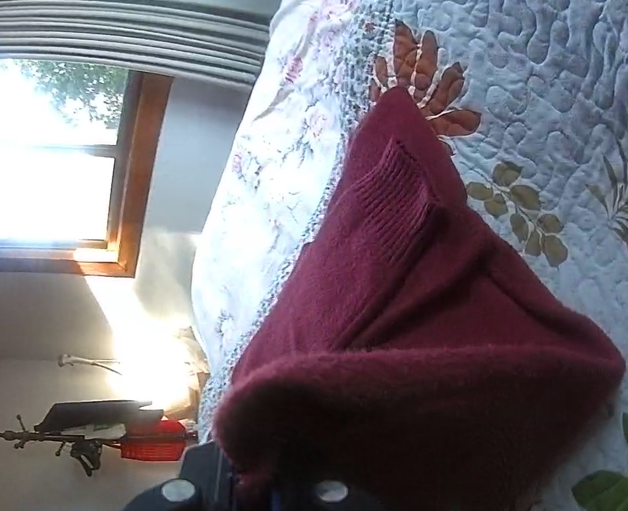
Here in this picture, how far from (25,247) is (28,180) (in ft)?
1.576

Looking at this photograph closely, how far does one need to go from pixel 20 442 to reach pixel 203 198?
2.027m

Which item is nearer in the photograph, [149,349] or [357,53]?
[357,53]

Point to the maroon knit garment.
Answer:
(415, 344)

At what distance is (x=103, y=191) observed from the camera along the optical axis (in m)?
2.197

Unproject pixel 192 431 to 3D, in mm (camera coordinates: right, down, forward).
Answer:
(-822, 1202, 2497)

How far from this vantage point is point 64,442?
204.4cm

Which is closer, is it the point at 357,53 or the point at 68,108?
the point at 357,53

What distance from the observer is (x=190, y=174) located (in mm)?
2215

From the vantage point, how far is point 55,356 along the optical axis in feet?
8.635

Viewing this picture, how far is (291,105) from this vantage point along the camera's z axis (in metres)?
1.068

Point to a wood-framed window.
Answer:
(19, 160)

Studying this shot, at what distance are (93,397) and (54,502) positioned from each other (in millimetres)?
871

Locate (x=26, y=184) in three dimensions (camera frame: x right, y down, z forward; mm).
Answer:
(-1687, -495, 1967)

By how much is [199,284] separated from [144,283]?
3.549 ft

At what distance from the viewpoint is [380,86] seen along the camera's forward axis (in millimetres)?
427

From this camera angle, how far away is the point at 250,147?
4.141 ft

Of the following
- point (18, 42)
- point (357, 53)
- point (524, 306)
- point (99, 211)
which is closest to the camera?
point (524, 306)

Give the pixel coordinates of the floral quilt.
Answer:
(611, 47)

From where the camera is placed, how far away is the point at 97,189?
2173 mm
